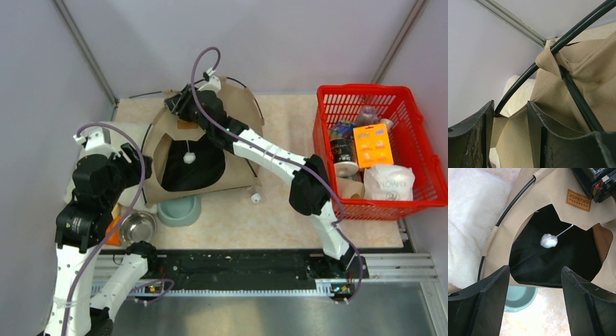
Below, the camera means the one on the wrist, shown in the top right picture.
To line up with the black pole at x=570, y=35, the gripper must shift right.
